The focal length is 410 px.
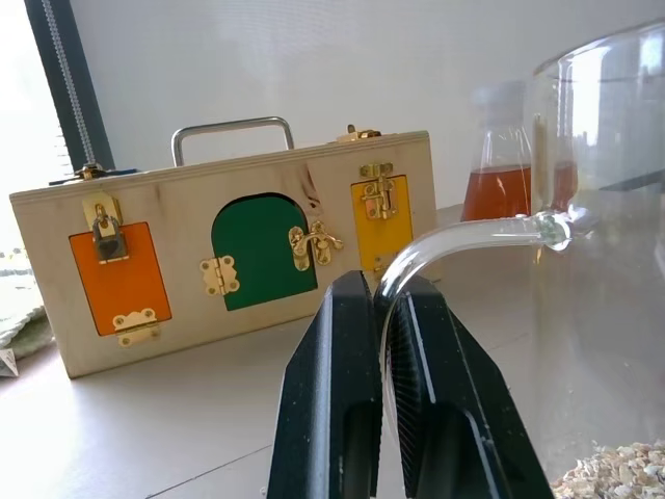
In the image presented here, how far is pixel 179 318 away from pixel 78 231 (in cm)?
8.3

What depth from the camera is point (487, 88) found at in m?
0.371

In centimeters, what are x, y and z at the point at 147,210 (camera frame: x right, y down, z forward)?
(-11.9, -2.6, 26.1)

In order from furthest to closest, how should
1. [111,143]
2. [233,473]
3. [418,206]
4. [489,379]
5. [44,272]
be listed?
[111,143] → [418,206] → [44,272] → [233,473] → [489,379]

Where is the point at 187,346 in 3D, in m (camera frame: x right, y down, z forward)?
(-0.101, 0.067, 0.286)

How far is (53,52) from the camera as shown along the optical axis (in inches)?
19.60

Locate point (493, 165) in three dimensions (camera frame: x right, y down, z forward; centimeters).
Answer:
(15.1, -8.1, 38.7)

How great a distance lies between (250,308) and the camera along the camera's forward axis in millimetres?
294

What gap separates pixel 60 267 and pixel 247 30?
454mm

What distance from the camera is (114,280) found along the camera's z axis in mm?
263

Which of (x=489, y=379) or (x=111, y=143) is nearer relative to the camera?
(x=489, y=379)

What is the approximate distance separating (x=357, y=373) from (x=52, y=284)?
0.858 ft

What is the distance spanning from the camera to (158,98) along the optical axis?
544 millimetres

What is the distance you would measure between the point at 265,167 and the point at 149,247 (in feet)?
0.303

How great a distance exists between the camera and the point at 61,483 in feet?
0.588

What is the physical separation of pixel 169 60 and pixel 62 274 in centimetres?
39.9

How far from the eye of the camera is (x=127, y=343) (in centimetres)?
27.3

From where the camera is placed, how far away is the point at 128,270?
0.264 meters

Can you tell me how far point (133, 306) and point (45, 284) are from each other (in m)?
0.052

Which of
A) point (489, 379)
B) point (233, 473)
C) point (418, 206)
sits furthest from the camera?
point (418, 206)

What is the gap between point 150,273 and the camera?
10.56 inches

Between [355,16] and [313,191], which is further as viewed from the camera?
[355,16]

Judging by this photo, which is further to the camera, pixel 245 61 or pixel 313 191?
pixel 245 61
